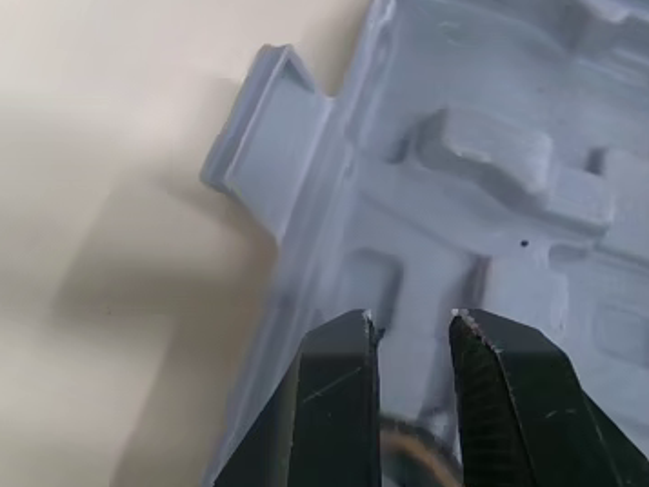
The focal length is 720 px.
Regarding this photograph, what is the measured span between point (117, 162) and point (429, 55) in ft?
0.30

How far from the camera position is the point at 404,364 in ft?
0.49

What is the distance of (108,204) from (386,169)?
0.07m

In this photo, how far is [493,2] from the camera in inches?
8.34

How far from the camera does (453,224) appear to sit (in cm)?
17.0

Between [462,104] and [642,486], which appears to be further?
[462,104]

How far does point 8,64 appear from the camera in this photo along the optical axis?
182 mm

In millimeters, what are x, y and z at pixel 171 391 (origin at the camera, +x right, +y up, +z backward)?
(-31, -30, -143)

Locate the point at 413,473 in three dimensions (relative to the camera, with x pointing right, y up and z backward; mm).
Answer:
(17, -44, -133)

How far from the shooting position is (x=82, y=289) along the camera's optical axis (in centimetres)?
15.2

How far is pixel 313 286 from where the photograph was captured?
0.15 metres

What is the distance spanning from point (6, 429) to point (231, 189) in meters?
0.06

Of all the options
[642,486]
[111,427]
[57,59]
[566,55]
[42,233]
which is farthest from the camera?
[566,55]

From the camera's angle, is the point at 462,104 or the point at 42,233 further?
the point at 462,104

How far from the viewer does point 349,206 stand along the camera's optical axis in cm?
16.6

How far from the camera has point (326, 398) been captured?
0.236 ft

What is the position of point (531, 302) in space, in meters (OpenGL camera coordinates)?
(0.046, -0.013, -0.155)

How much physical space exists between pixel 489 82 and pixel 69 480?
0.15 meters

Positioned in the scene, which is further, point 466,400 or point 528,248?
point 528,248

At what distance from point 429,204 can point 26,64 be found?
0.11 m

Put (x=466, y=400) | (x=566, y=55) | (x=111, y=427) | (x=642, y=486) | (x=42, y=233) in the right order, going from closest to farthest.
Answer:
1. (x=642, y=486)
2. (x=466, y=400)
3. (x=111, y=427)
4. (x=42, y=233)
5. (x=566, y=55)

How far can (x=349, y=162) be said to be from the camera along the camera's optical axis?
16.9 centimetres

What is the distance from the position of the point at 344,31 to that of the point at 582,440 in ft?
0.53
